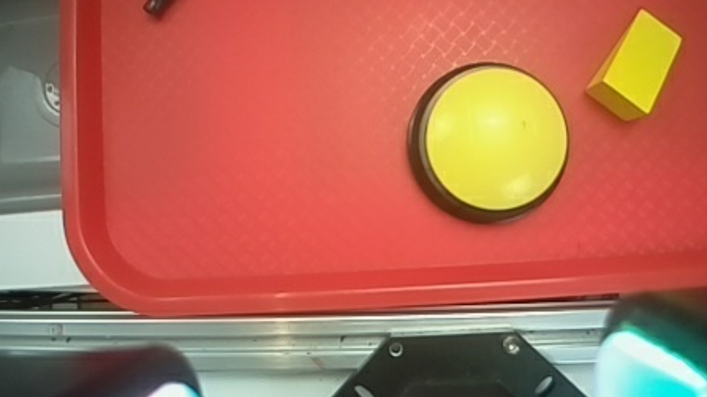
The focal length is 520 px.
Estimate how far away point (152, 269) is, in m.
0.286
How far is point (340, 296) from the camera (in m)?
0.279
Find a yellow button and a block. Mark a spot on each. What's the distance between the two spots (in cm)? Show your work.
Yellow button: pixel (494, 138), depth: about 26.2 cm
Block: pixel (636, 65), depth: about 27.7 cm
Offset across the image: about 9.0 cm
Depth offset = 27.7 - 26.2 = 1.5 cm
Straight-line distance = sqrt(offset across the image^2 + depth offset^2) = sqrt(9.0^2 + 1.5^2) = 9.1 cm
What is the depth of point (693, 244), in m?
0.294
